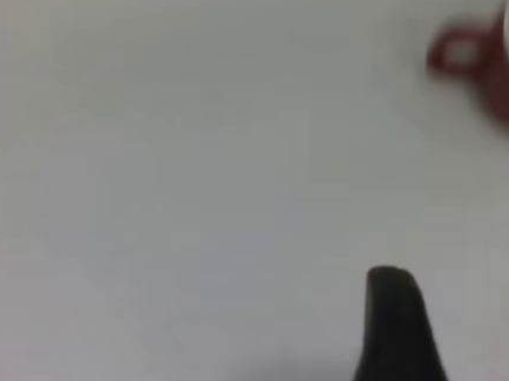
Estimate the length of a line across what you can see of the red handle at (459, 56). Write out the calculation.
Physical size ≈ 3.7 cm
Opposite edges: (456, 75), (464, 26)
Size in pixels = √((464 − 456)² + (75 − 26)²) = 50 px
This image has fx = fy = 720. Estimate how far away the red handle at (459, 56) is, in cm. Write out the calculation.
Depth = focal length × physical size / size in pixels = 720 × 3.7 / 50 = 53.3 cm
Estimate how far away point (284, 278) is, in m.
0.505
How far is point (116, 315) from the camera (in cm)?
51.3
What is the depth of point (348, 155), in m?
0.525
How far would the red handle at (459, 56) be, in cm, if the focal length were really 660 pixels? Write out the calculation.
Depth = focal length × physical size / size in pixels = 660 × 3.7 / 50 = 48.8 cm
